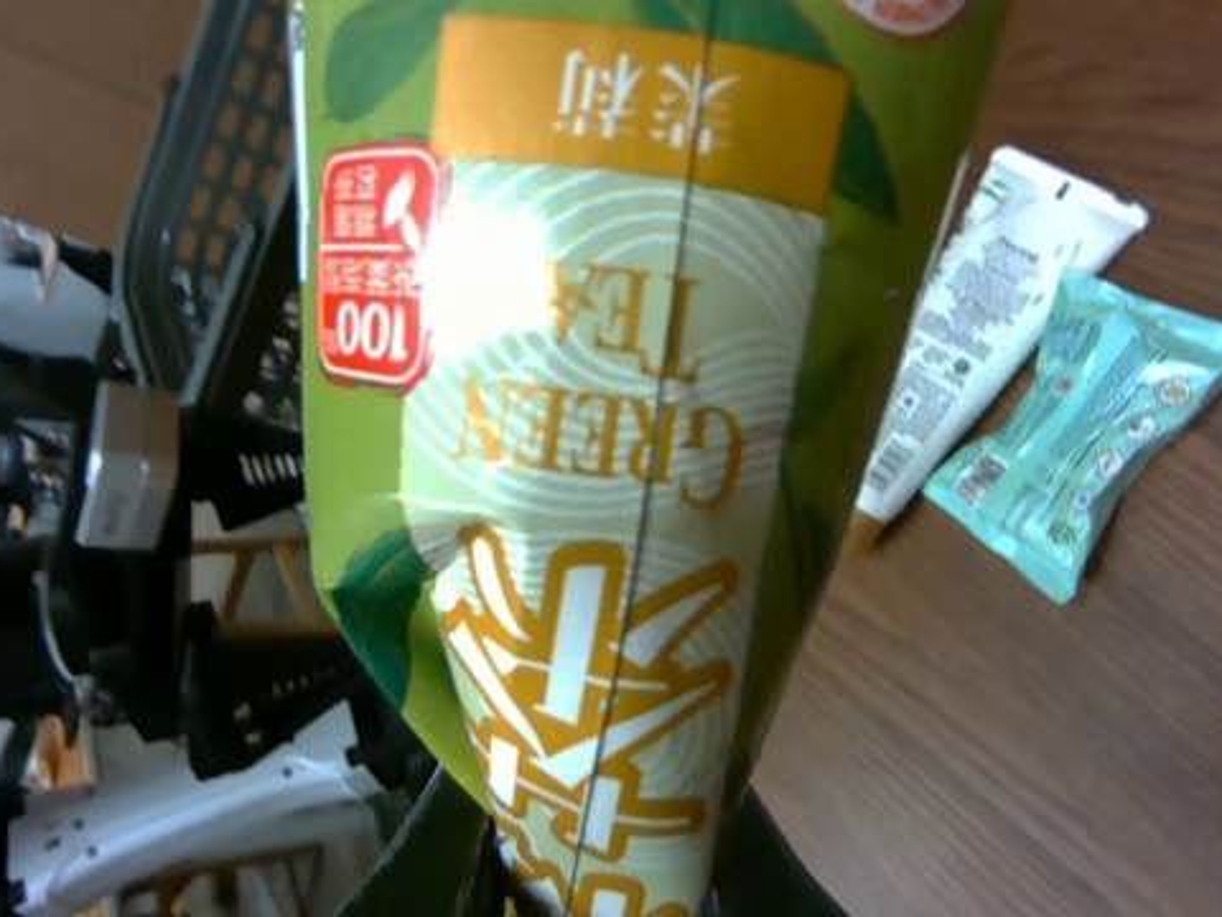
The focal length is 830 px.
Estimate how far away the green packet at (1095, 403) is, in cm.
36.0
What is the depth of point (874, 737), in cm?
44.1
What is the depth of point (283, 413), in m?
0.515
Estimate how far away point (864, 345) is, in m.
0.065
